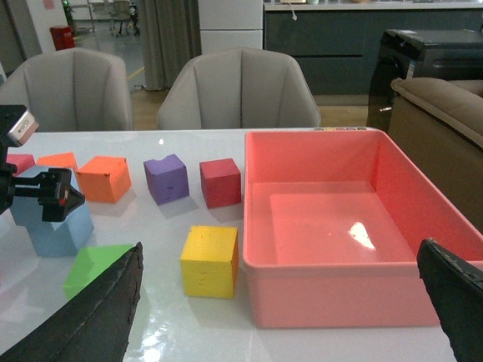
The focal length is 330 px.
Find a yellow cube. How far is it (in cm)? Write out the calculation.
Location: (210, 260)
Edges: (209, 226), (209, 297)
Span in pixels = 297 − 226 = 71 px
True span ≈ 8.6 cm
Distance = focal length × true span ÷ span in pixels = 330 × 8.6 ÷ 71 = 40.0 cm
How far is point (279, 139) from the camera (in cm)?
59.4
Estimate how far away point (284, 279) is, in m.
0.324
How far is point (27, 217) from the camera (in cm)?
42.7
